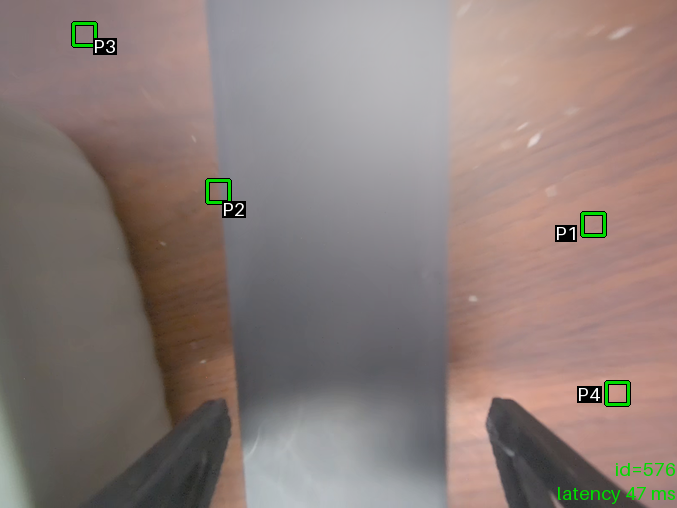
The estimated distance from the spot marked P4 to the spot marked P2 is 0.16 m.
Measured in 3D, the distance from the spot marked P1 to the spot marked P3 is 0.19 m.
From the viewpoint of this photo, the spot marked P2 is 0.11 m away.
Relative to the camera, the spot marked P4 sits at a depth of 0.10 m.
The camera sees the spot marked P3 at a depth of 0.11 m.
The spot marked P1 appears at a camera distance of 0.10 m.
